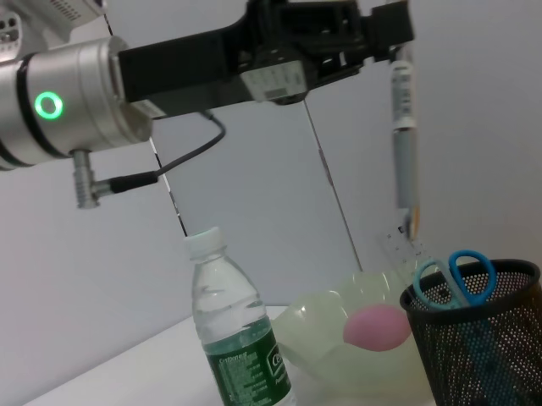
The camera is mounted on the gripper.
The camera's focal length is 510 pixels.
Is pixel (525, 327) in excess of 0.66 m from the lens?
No.
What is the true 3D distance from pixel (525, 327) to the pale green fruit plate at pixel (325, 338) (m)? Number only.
0.290
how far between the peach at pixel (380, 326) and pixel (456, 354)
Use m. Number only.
0.168
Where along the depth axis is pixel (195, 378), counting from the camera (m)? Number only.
0.619
